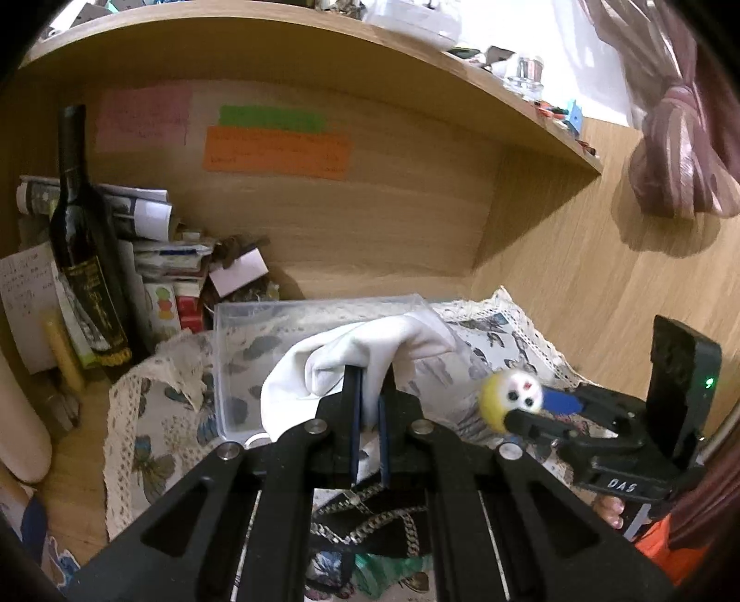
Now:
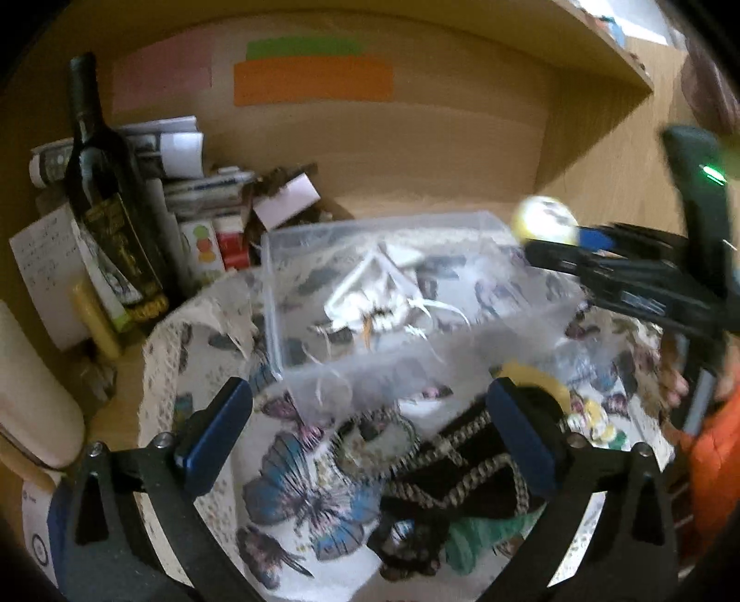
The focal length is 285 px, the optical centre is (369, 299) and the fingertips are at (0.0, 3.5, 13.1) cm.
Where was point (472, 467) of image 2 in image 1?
[371, 516]
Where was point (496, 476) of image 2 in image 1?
[391, 525]
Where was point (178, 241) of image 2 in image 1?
[143, 297]
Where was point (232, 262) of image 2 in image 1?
[187, 322]
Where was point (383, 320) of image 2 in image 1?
[315, 390]
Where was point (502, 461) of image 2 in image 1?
[396, 514]
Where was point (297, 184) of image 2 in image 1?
[250, 257]
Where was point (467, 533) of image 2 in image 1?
[371, 566]
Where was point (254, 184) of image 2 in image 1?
[212, 253]
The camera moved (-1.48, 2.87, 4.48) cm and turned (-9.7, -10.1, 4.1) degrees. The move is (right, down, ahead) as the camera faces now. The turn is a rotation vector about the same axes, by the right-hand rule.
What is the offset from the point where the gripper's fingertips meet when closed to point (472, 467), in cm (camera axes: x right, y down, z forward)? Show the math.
Match in image 1: (371, 516)
Lens distortion: too large to triangulate
Depth by eye ≈ 12.5 cm
Right of the camera ≈ 5.4 cm
Down from the camera ≈ 8.9 cm
Offset = (right, down, depth) − fingertips = (5.4, 8.9, 12.5) − (0.0, 3.5, 13.1) = (5.4, 5.4, -0.6) cm
Between the fingers? no
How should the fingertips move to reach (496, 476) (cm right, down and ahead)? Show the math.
Match in image 1: (391, 525)
Lens distortion: too large to triangulate
Depth by eye ≈ 11.4 cm
Right of the camera ≈ 6.5 cm
Down from the camera ≈ 9.0 cm
Offset = (right, down, depth) − fingertips = (6.5, 9.0, 11.4) − (0.0, 3.5, 13.1) = (6.5, 5.5, -1.7) cm
Between the fingers? no
